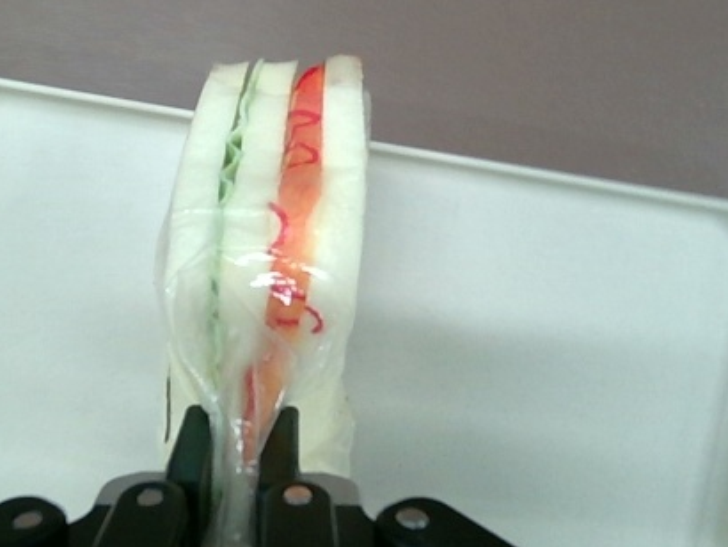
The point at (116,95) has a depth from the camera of 281 mm.
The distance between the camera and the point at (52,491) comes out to 294 mm.
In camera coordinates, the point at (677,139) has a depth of 314 mm.
